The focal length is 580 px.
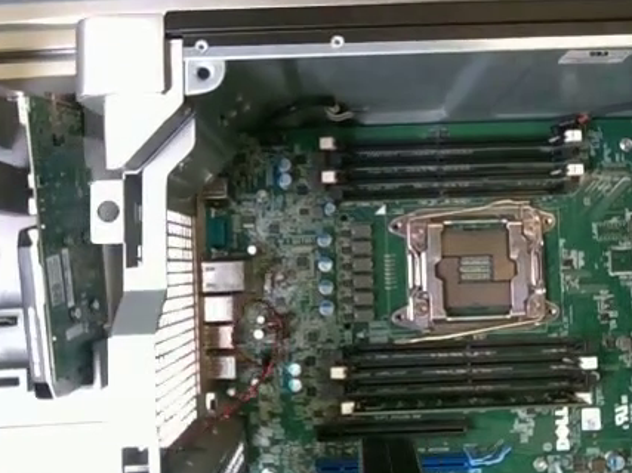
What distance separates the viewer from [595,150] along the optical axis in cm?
35.4

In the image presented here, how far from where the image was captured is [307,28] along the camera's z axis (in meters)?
0.213

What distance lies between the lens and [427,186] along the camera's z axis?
35.7 centimetres

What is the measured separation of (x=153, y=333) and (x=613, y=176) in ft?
0.953

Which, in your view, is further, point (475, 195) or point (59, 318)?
point (475, 195)

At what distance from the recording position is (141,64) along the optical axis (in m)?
0.214

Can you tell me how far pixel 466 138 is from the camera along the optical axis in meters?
0.357

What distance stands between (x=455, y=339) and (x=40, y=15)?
34.3cm

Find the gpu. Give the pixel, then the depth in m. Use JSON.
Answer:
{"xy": [56, 247], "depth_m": 0.309}

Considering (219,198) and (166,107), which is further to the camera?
(219,198)

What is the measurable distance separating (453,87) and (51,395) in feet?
0.851

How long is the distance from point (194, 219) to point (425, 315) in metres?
0.147

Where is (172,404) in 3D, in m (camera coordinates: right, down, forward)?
(-0.068, 0.080, 0.280)

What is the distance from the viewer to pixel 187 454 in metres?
0.285

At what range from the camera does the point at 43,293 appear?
0.982 feet

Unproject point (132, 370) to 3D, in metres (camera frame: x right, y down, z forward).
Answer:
(-0.065, 0.048, 0.209)

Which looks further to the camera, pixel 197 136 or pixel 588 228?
pixel 588 228

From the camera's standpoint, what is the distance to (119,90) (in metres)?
0.215
